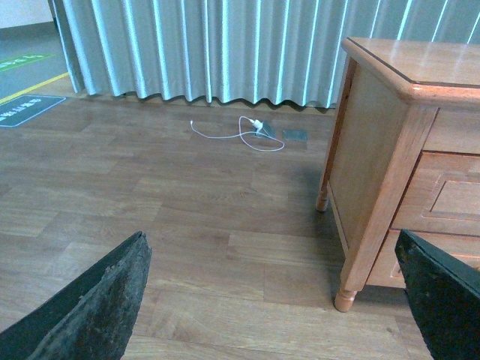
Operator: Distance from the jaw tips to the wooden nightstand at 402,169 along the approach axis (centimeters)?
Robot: Around 31.9 centimeters
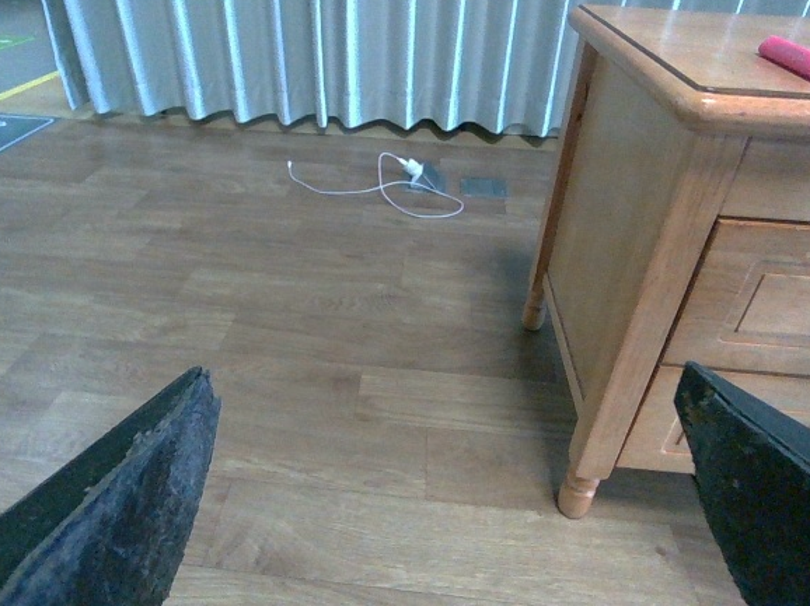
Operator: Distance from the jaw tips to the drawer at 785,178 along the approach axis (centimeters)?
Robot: Around 31.1 centimeters
